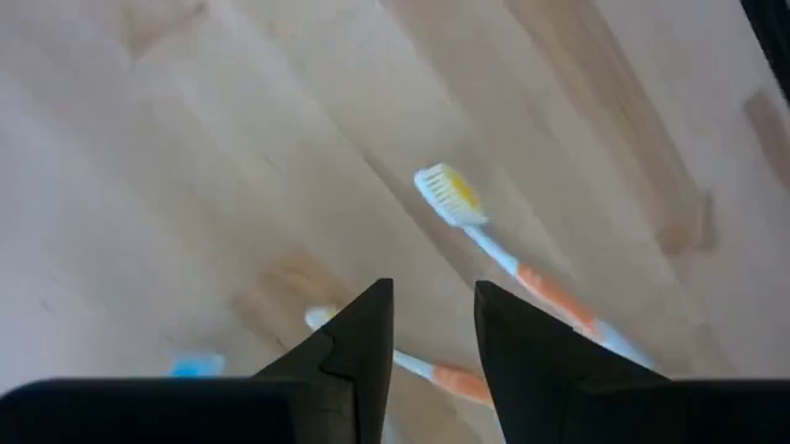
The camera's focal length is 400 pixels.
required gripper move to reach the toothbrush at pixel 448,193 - 1.1 centimetres right, 1.1 centimetres up and 6.7 centimetres forward
